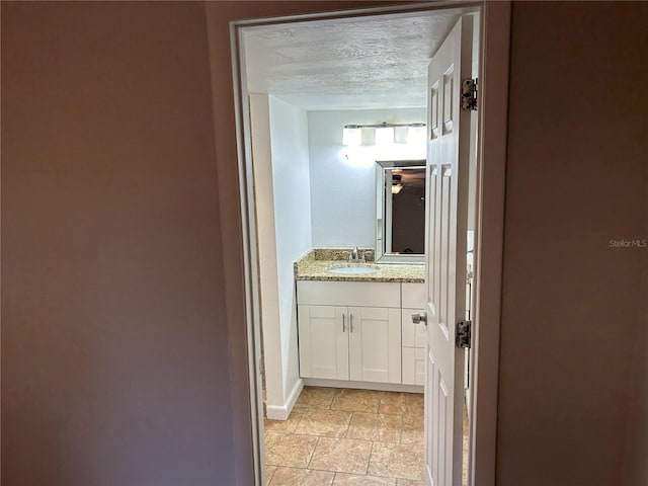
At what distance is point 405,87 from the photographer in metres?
2.54

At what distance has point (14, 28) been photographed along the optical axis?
1.37m

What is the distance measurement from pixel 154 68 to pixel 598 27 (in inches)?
46.1

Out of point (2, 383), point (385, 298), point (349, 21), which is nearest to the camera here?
point (349, 21)

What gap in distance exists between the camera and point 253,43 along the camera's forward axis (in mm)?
1612

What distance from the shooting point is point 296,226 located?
3.36m

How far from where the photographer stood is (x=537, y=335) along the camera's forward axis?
128cm

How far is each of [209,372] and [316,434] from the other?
5.22ft

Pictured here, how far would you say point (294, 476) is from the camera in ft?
8.09

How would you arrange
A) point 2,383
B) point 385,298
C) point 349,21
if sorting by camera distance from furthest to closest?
point 385,298 → point 2,383 → point 349,21

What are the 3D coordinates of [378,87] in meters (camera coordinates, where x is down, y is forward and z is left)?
(-0.85, 2.53, -0.29)

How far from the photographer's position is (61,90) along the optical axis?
1389mm

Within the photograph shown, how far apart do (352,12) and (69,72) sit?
848 mm

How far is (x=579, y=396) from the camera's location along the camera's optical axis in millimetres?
1300

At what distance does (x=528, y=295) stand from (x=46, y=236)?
1469mm

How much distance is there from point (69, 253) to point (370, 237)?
2531 mm

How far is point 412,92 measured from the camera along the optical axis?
272 centimetres

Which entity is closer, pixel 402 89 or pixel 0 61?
pixel 0 61

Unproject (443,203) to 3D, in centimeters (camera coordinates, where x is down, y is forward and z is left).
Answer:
(-14, 160, -41)

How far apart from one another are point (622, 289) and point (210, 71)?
1266 mm

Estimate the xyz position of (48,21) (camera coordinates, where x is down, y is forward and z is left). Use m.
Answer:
(-0.64, 1.35, 0.80)

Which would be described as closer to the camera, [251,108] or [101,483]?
[101,483]

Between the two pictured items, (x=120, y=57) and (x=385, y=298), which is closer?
(x=120, y=57)
